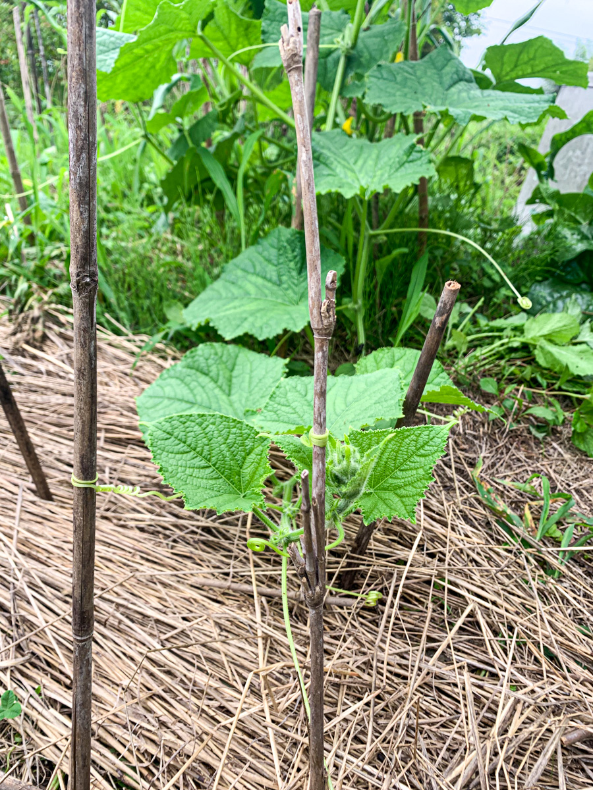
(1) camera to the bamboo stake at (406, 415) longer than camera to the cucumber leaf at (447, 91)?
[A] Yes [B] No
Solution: B
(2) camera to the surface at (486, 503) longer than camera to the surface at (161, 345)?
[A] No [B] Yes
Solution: A
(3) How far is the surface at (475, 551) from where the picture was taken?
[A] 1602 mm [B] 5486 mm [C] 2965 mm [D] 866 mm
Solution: D
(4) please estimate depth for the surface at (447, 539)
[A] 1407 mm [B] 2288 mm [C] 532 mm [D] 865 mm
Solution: D
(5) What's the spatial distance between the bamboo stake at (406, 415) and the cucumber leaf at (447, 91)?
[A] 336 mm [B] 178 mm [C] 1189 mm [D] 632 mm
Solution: D
